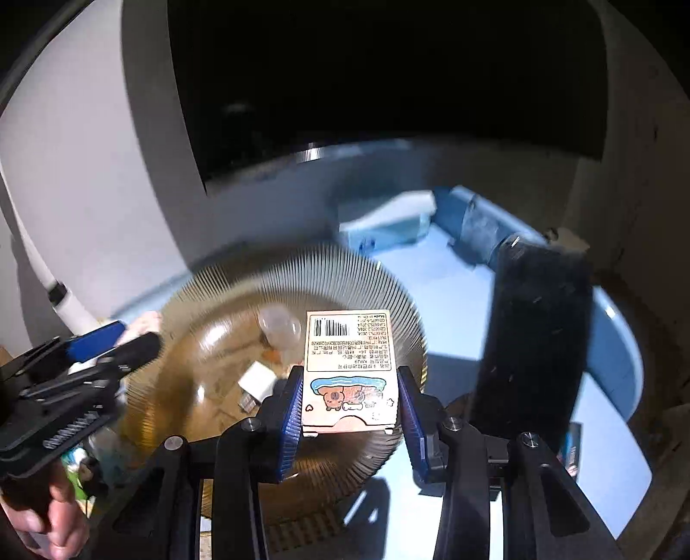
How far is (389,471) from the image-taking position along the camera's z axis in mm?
186

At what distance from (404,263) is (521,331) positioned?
0.247 meters

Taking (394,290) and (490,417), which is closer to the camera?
(490,417)

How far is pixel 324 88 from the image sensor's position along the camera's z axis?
18.5 cm

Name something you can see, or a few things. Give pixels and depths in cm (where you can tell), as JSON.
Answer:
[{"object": "tall black block", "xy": [535, 340], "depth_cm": 12.7}, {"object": "small peach carton", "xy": [349, 371], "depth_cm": 10.7}, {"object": "clear cap", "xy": [280, 330]}, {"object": "white cube", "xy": [258, 381], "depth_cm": 22.2}, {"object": "amber ribbed round tray", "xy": [207, 297], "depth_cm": 27.1}, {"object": "blue bin", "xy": [475, 220], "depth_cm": 33.8}]

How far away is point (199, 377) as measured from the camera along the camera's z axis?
24.6cm

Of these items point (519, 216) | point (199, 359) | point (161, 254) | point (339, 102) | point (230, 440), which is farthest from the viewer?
point (519, 216)

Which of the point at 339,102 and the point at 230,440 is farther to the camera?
the point at 339,102

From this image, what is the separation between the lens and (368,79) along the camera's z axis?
7.45 inches

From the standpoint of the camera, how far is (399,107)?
22.0 cm

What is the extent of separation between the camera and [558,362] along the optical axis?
121 mm

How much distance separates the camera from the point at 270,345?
0.281m

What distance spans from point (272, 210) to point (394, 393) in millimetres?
339

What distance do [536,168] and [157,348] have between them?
32.08 inches

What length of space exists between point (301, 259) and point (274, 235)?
0.133 metres

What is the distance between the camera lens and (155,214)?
284 millimetres

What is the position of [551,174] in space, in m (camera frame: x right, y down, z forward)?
(0.593, -0.381, 0.533)

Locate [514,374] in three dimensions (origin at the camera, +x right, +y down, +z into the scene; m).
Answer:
(0.098, 0.041, 0.130)
